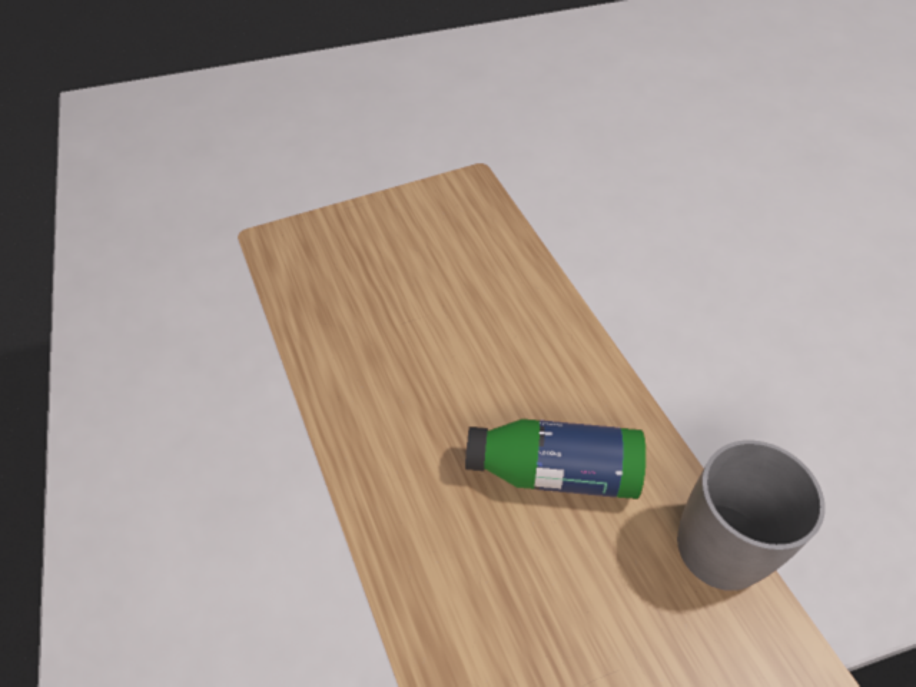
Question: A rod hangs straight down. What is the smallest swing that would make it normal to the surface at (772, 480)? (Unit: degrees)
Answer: approximately 89 degrees

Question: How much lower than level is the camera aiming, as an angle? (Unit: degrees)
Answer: approximately 53 degrees

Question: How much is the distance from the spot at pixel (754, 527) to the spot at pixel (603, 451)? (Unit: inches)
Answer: approximately 4.6 inches

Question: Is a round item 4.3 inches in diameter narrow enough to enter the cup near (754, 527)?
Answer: no

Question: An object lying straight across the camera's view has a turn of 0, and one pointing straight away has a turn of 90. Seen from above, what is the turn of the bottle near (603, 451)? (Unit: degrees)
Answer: approximately 6 degrees

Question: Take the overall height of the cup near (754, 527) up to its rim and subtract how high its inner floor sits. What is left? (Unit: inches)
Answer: approximately 3.1 inches

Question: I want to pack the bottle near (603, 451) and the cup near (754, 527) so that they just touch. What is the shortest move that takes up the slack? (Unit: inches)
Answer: approximately 1.1 inches

